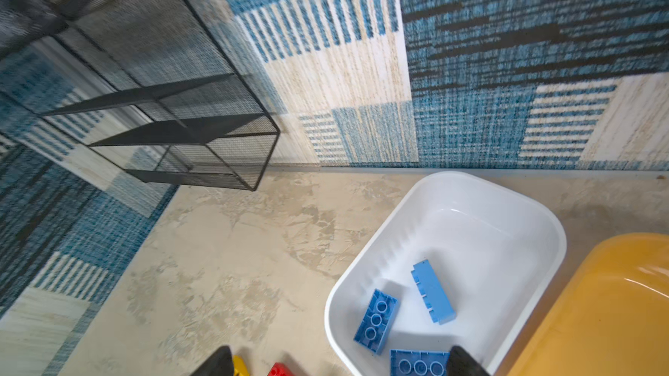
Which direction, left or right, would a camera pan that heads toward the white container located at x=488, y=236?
Right
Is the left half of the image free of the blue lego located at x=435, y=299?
Yes
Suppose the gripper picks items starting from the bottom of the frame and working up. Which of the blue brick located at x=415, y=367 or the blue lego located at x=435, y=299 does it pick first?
The blue brick
